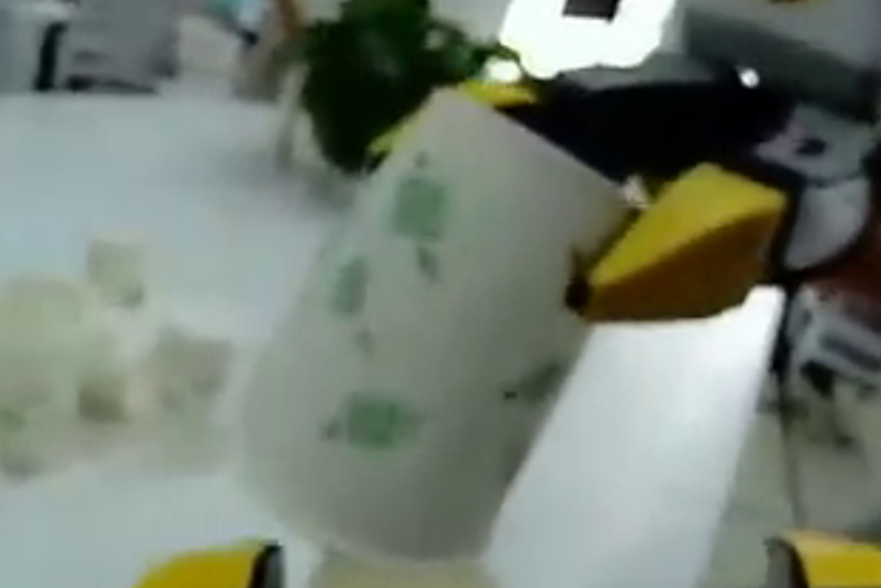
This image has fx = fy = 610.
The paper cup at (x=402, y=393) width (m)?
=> about 0.054 m
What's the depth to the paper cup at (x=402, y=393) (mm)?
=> about 109 mm
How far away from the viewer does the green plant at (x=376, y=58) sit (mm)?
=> about 681 mm
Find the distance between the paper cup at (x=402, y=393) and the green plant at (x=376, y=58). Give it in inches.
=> about 26.1 in
